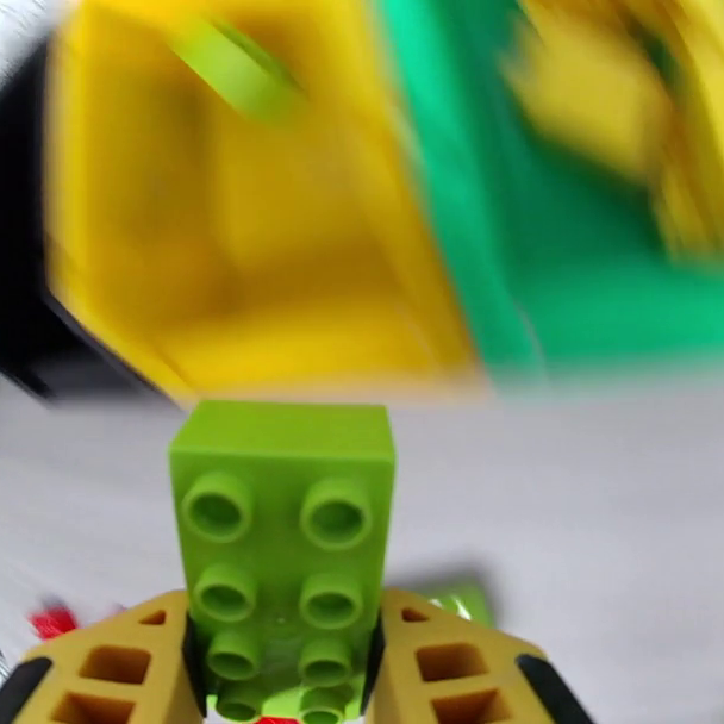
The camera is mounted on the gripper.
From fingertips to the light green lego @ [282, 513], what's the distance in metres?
~0.040m.

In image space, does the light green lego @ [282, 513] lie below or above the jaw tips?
Above.

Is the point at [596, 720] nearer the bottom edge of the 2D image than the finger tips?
Yes.

